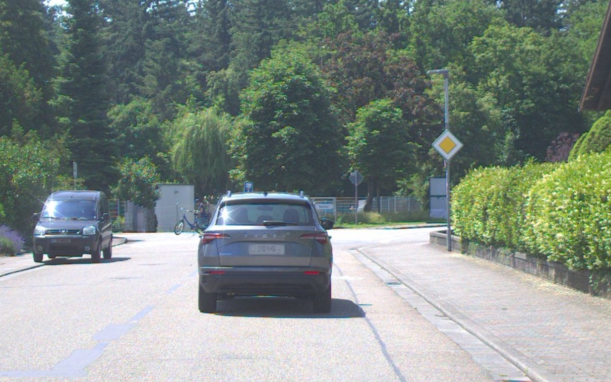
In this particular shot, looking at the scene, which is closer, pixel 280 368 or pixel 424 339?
pixel 280 368

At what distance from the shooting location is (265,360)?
1579 centimetres

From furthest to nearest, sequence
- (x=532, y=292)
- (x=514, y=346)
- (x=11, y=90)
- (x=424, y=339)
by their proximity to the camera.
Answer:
(x=11, y=90) → (x=532, y=292) → (x=424, y=339) → (x=514, y=346)

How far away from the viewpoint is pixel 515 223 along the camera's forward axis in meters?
33.5

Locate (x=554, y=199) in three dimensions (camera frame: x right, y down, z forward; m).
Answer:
(3.93, 0.14, 26.92)

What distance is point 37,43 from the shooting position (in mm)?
66444

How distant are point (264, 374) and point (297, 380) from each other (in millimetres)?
572

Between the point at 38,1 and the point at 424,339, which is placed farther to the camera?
the point at 38,1

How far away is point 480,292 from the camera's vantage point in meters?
26.7

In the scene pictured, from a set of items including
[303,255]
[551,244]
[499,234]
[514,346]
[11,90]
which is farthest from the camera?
[11,90]

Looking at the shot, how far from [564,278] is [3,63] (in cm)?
3773

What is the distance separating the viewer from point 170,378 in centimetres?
1414

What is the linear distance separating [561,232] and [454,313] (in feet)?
13.9

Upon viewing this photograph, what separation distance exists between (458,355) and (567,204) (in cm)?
961

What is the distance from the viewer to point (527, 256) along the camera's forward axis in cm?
3304

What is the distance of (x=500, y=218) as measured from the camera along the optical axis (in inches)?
1417

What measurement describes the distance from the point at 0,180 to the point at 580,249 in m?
28.9

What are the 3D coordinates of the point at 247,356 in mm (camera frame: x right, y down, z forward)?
(-543, 1557, 16008)

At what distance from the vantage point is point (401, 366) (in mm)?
15402

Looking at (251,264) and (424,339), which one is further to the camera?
(251,264)

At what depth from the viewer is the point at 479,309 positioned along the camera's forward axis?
23008 mm

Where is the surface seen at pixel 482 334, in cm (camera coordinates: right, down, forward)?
(202, 163, 1938)

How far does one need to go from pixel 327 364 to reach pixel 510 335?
3.63m
